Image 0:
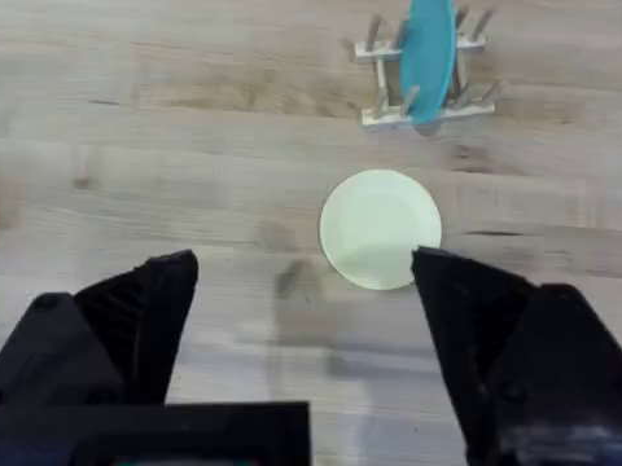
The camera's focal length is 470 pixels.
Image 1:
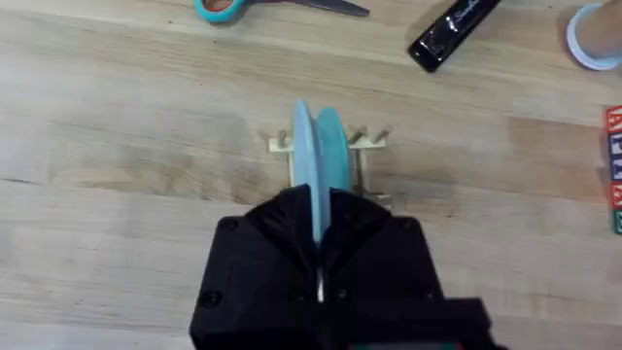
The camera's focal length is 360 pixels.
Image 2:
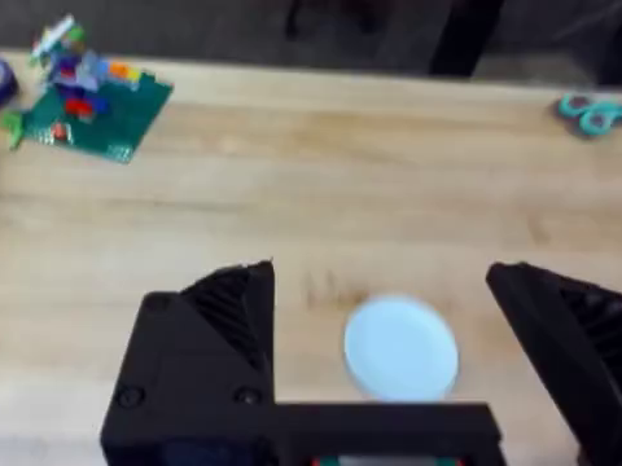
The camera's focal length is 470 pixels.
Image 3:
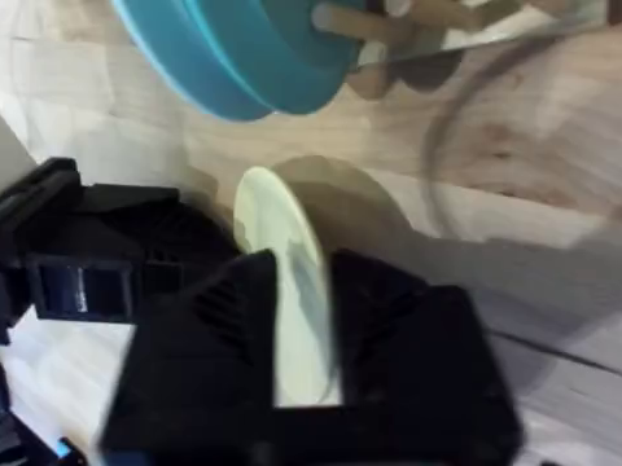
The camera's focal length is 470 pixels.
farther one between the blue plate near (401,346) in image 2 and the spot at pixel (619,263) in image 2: the spot at pixel (619,263) in image 2
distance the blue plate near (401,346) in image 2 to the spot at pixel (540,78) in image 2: 2131 mm
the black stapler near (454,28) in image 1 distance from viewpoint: 367 mm
